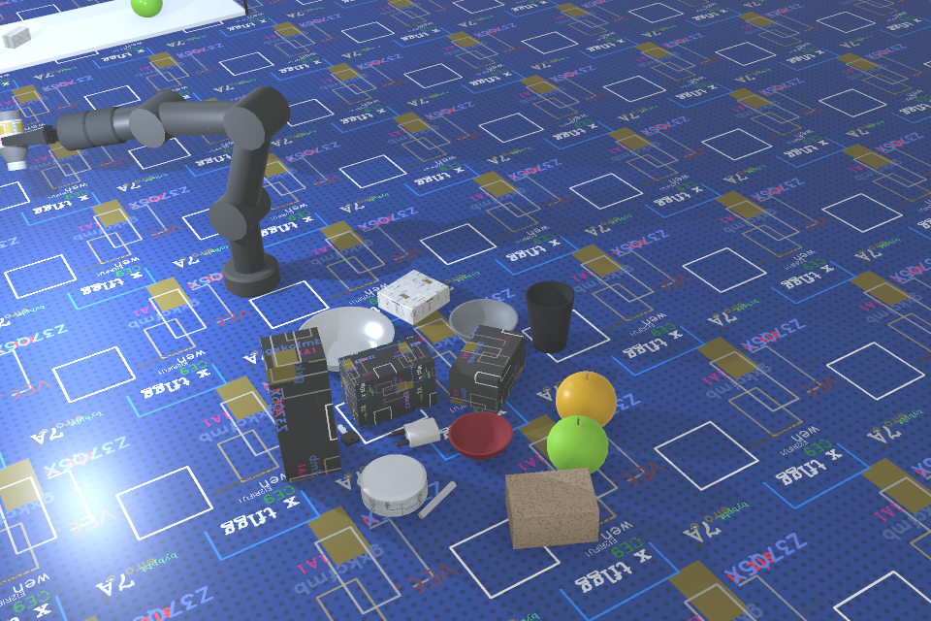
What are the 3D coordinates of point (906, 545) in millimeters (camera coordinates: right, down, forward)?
(528, 281, 1340)

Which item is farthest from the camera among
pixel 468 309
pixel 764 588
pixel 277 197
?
pixel 277 197

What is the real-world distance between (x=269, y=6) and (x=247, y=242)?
1323mm

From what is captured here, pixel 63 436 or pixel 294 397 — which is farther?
pixel 63 436

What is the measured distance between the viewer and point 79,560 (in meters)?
1.372

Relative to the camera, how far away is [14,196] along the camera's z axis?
212.7 cm

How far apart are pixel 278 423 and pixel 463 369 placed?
280 mm

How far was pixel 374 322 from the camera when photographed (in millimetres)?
1711

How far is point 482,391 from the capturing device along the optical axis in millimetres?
1551

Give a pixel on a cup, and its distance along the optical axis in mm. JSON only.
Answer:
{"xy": [550, 314], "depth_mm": 1617}

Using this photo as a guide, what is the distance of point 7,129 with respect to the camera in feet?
6.101

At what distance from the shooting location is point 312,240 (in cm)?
195.7

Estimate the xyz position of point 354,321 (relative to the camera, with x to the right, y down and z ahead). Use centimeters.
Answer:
(-17.1, 1.7, 172.3)

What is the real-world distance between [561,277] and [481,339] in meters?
0.280

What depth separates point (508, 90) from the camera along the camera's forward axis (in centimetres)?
242.7

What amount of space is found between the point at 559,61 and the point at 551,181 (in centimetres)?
55.8

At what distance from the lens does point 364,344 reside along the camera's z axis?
169.8cm

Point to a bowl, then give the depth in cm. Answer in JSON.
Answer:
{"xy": [483, 315], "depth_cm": 174.1}

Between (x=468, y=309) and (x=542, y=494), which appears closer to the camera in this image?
(x=542, y=494)
